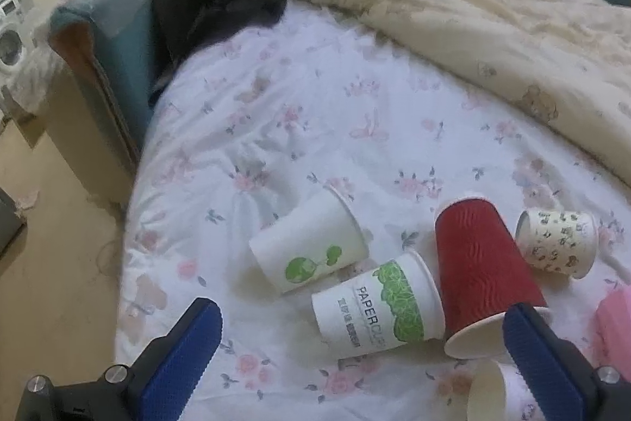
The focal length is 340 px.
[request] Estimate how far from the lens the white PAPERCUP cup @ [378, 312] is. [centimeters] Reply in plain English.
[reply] In this image, the depth of the white PAPERCUP cup @ [378, 312] is roughly 21.7 centimeters.
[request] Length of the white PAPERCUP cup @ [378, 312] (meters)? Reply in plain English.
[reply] Based on the photo, the length of the white PAPERCUP cup @ [378, 312] is estimated at 0.085 meters.
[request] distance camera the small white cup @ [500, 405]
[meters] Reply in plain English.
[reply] Relative to the camera, the small white cup @ [500, 405] sits at a depth of 0.181 meters.
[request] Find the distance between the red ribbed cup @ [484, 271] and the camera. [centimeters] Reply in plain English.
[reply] The camera sees the red ribbed cup @ [484, 271] at a depth of 22.9 centimeters.
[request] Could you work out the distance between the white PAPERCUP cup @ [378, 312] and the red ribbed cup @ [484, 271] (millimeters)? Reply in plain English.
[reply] The 3D distance between the white PAPERCUP cup @ [378, 312] and the red ribbed cup @ [484, 271] comes to 82 millimeters.
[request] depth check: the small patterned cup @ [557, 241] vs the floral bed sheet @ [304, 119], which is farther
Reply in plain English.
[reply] Comparing the floral bed sheet @ [304, 119] and the small patterned cup @ [557, 241], the more distant object is the floral bed sheet.
